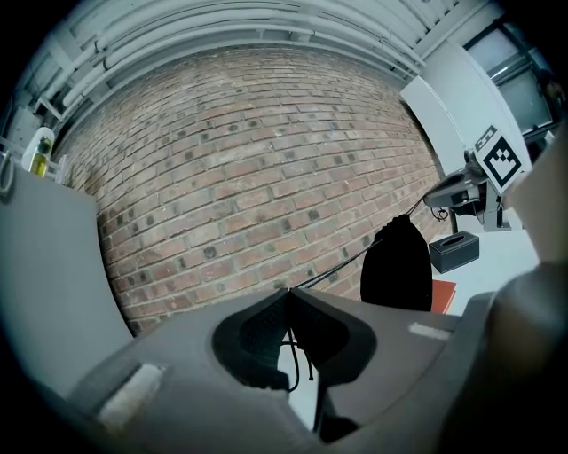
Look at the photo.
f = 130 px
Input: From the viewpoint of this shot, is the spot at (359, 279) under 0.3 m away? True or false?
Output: False.
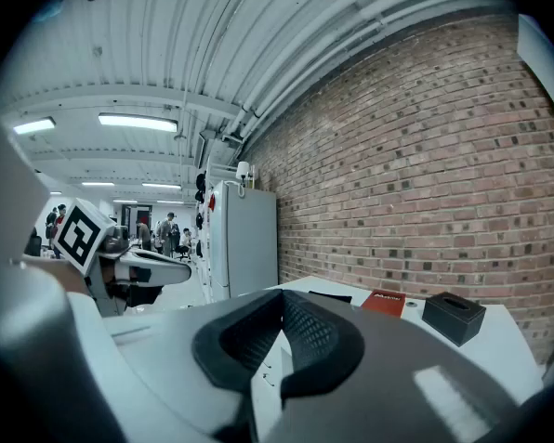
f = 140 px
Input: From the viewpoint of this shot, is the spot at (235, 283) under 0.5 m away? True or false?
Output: False.
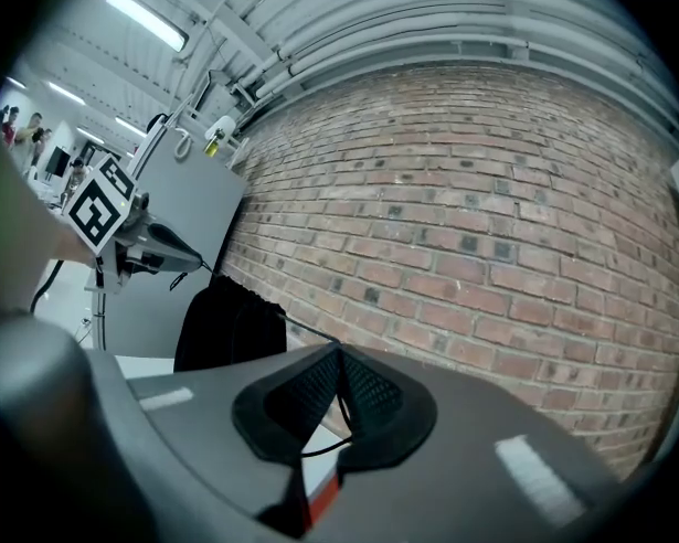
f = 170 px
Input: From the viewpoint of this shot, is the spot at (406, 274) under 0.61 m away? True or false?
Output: True.
